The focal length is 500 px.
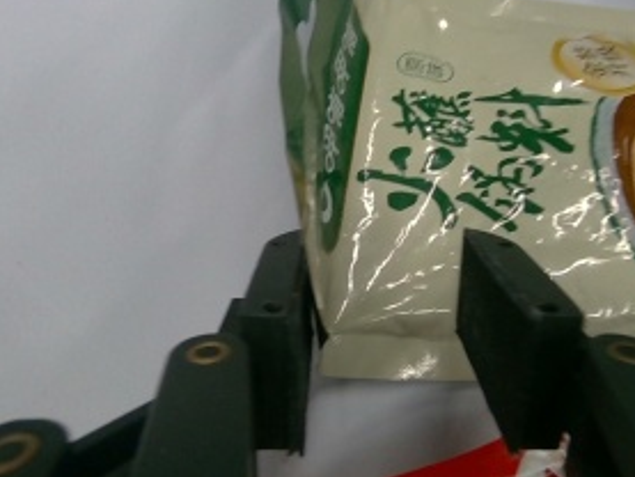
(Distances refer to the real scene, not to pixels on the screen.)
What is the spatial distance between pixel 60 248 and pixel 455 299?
0.102m

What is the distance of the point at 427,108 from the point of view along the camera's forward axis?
5.63 inches

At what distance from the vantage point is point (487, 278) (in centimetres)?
8.5

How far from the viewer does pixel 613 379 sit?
62mm

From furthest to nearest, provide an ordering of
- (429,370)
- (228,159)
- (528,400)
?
(228,159), (429,370), (528,400)

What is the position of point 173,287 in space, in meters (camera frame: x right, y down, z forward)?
(-0.037, 0.013, 0.130)

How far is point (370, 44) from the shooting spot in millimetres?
150

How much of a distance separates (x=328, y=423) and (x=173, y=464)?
7.4cm

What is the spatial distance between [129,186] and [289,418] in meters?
0.088

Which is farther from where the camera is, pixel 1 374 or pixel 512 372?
pixel 1 374

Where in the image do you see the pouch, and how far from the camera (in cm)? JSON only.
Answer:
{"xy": [537, 163], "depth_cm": 13.1}

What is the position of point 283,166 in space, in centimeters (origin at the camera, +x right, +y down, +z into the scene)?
(-1.0, -2.0, 14.1)

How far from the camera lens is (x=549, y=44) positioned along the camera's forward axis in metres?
0.151

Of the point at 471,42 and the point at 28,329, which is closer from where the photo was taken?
the point at 28,329

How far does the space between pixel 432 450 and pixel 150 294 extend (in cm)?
8.0

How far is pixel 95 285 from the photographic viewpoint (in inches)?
5.09

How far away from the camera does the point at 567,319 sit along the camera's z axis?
2.75 inches

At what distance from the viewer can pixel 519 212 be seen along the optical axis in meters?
0.126
